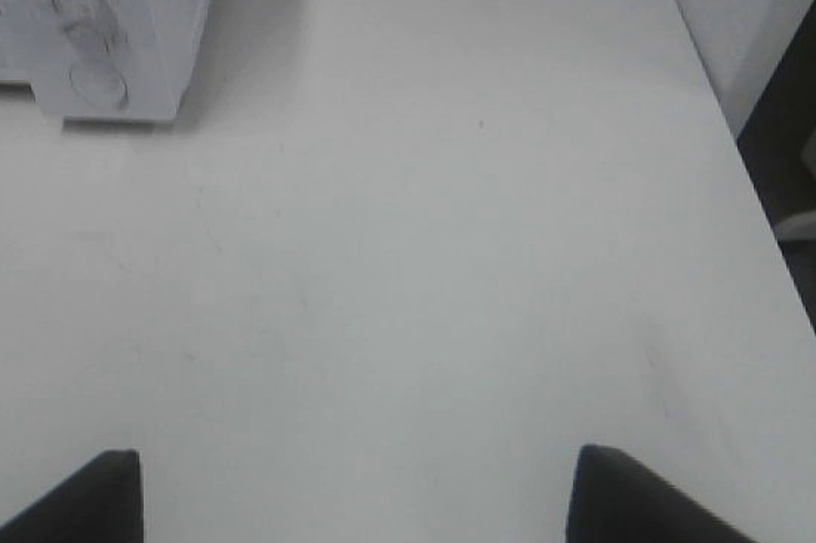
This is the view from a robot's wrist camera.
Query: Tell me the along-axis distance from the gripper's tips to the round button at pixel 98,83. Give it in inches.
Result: 16.3 in
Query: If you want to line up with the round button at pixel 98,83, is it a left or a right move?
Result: left
